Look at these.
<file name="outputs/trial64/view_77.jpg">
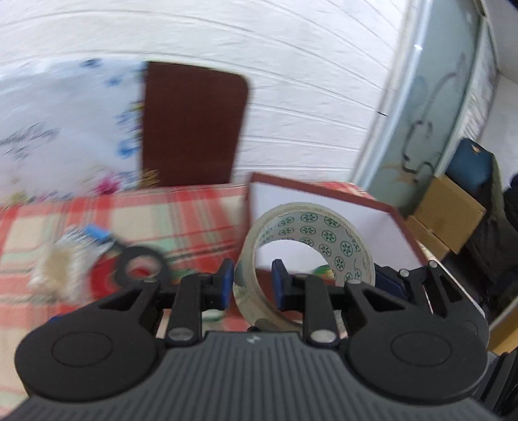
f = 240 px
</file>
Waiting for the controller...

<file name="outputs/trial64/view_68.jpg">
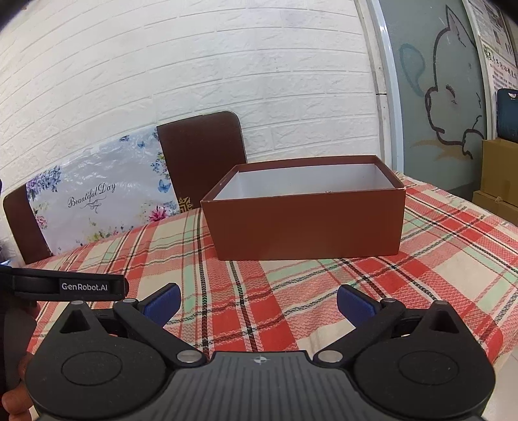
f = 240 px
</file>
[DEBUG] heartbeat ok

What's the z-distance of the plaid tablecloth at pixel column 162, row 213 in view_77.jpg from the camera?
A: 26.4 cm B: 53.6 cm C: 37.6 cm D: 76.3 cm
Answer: C
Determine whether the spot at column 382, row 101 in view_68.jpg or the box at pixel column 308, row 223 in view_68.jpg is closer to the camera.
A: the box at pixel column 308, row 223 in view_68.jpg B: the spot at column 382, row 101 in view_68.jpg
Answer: A
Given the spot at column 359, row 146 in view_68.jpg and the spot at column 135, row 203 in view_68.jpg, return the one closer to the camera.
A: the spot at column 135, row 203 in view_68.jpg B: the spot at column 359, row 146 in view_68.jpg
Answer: A
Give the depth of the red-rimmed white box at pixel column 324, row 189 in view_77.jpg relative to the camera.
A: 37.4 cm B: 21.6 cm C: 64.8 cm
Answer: A
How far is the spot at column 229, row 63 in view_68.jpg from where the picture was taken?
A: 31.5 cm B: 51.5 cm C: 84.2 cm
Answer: B
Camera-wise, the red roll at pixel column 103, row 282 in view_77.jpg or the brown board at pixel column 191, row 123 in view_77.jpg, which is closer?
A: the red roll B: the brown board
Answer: A
